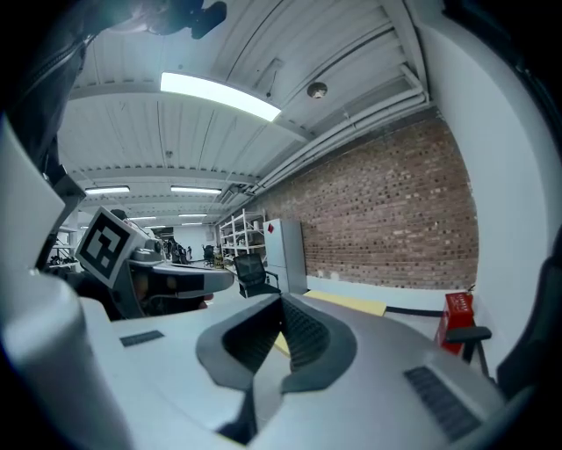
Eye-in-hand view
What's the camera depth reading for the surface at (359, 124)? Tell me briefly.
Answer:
Seen from the camera, the surface at (359, 124) lies at a depth of 129 cm.
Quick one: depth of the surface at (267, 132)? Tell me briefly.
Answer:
From the viewpoint of this photo, the surface at (267, 132) is 182 cm away.
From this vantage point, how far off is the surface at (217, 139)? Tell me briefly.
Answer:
From where the picture was taken, the surface at (217, 139) is about 175 cm away.
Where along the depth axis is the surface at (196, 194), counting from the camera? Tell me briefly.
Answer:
Along the camera's viewing axis, the surface at (196, 194) is 358 cm out.
